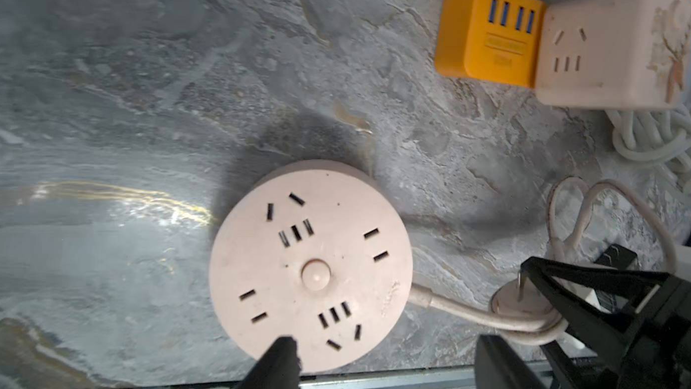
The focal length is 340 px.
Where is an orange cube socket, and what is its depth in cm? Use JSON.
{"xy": [488, 30], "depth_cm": 19.1}
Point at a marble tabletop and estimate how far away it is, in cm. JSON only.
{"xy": [74, 93], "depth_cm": 14.1}
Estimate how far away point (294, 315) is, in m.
0.166
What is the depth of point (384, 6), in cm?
19.2
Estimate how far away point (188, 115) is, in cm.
16.2
